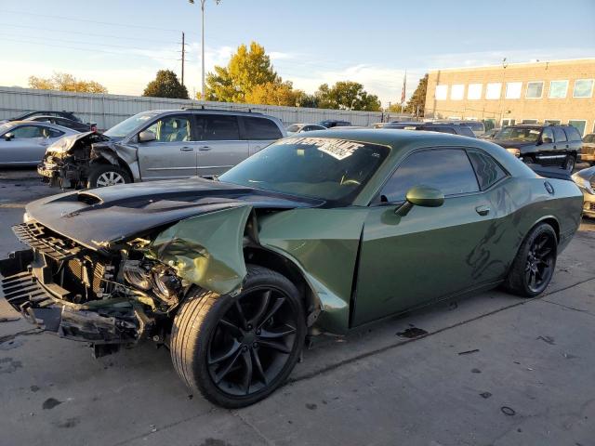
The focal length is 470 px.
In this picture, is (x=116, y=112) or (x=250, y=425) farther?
(x=116, y=112)

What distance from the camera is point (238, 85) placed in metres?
55.3

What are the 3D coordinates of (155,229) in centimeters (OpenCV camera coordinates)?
(-74, 4, 246)

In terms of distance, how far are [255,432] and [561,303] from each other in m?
3.56

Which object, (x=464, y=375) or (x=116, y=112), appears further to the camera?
(x=116, y=112)

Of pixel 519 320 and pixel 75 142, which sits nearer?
pixel 519 320

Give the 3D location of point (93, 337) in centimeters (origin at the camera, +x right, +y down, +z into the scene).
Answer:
(-107, 60, 249)

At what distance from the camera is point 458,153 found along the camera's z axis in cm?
392

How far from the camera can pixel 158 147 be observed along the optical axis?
28.5ft

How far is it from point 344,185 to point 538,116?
1990 inches

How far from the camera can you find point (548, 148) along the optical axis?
608 inches

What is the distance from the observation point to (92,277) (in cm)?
281

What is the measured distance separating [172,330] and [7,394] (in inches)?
43.0

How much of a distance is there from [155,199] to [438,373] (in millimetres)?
2196

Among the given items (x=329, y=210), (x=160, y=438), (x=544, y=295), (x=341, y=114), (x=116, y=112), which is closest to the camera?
(x=160, y=438)

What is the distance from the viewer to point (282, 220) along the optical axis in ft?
9.27

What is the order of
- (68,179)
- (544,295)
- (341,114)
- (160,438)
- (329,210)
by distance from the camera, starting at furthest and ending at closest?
(341,114)
(68,179)
(544,295)
(329,210)
(160,438)

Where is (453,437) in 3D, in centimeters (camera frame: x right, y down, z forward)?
(84, 116, 255)

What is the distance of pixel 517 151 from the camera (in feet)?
48.0

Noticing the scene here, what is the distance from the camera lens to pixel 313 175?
3521 mm

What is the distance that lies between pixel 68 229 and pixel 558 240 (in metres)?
4.60

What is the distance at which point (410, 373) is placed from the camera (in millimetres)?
3188

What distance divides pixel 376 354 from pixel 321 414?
0.86 m
